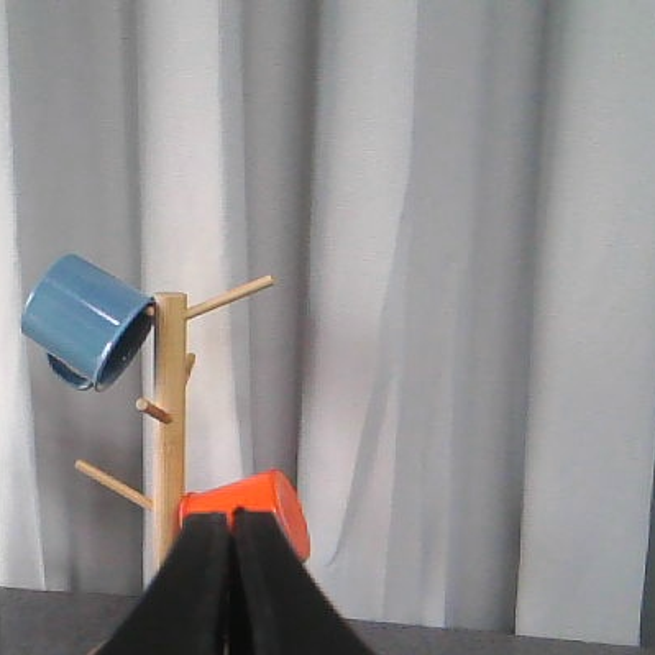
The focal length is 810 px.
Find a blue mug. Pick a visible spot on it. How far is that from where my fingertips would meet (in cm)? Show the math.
Where the fingertips would meet: pixel (246, 596), depth ≈ 11.7 cm
Blue mug: pixel (87, 319), depth ≈ 53.7 cm
Ahead = object depth - fingertip depth = 53.7 - 11.7 = 42.0 cm
Right of the fingertips ≈ -9.5 cm
Down from the fingertips ≈ -6.9 cm
Total distance = sqrt(ahead^2 + right^2 + down^2) = sqrt(42.0^2 + (-9.5)^2 + (-6.9)^2) = 43.6 cm
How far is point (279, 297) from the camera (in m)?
0.659
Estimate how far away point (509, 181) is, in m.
0.607
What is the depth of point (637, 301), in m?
0.580
